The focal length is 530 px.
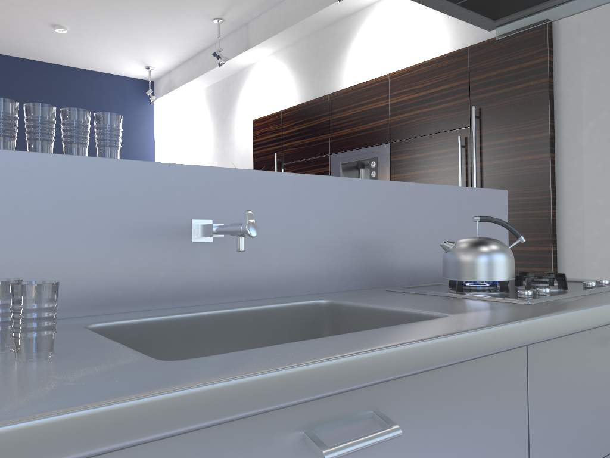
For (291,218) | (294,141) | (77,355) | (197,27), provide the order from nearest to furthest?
1. (77,355)
2. (291,218)
3. (294,141)
4. (197,27)

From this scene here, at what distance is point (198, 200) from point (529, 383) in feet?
3.14

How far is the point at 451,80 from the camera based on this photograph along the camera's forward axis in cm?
404

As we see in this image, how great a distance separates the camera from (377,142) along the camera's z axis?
15.3ft

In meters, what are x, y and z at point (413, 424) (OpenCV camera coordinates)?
(0.20, 0.35, 0.95)

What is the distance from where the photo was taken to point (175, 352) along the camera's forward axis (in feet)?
4.30

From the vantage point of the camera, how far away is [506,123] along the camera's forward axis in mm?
3686

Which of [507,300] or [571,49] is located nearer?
[507,300]

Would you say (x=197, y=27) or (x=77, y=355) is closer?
(x=77, y=355)

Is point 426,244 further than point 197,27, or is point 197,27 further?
point 197,27

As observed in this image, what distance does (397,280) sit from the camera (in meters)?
1.97

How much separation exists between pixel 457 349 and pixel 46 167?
1.00m

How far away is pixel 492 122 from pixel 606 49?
81 centimetres

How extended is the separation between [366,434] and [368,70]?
441 centimetres

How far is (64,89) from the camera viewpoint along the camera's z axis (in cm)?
727

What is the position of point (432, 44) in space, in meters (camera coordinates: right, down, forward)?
(1.03, -1.49, 4.27)

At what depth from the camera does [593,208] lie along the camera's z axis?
3.29m

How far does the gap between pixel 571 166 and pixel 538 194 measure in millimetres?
263

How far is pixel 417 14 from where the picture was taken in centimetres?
439

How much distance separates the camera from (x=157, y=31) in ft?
20.1

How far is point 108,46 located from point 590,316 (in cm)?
662

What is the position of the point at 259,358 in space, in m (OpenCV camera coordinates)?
(-0.07, 0.20, 0.81)

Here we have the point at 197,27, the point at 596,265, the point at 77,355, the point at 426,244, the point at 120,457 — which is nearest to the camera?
the point at 120,457
